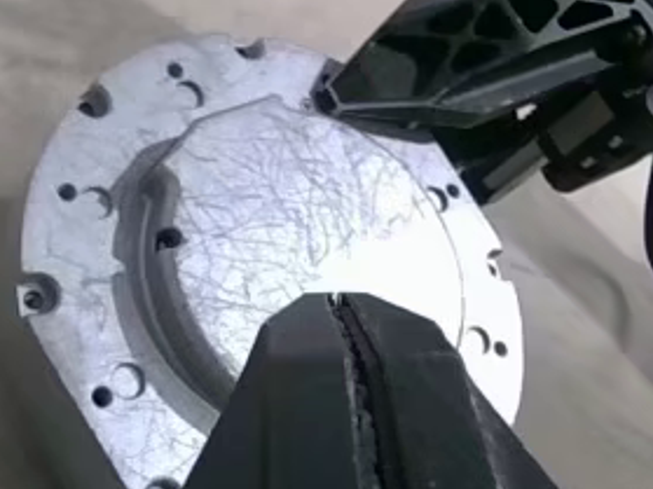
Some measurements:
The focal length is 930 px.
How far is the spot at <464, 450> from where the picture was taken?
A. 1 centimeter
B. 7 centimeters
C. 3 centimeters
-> B.
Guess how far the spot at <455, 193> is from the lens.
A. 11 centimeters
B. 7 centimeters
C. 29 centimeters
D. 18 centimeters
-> D.
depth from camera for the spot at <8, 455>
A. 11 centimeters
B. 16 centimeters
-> B.
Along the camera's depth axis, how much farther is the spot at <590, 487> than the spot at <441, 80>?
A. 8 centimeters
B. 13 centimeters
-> A.
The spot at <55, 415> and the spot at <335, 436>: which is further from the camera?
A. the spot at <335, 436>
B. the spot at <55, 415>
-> B.
